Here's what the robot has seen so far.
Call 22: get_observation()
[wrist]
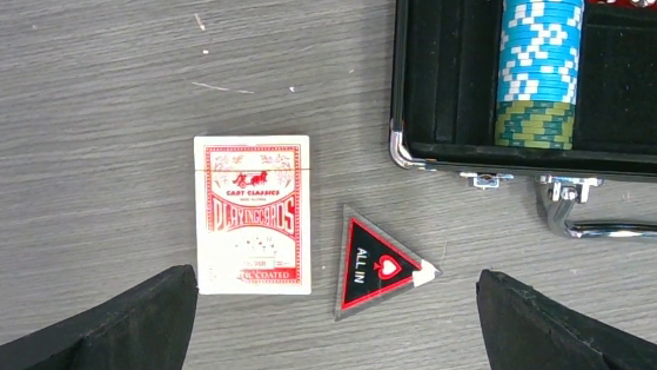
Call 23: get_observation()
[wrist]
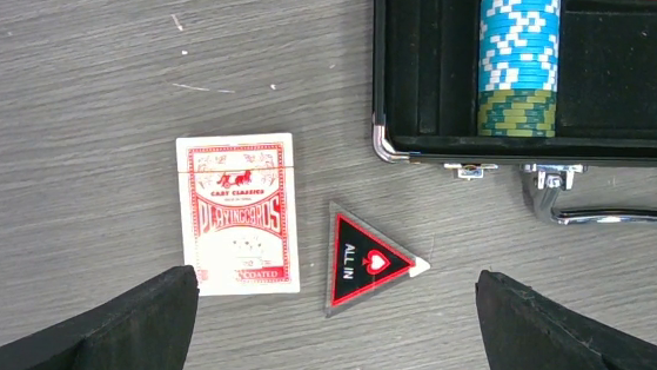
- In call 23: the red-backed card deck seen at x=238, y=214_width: 6.5 cm
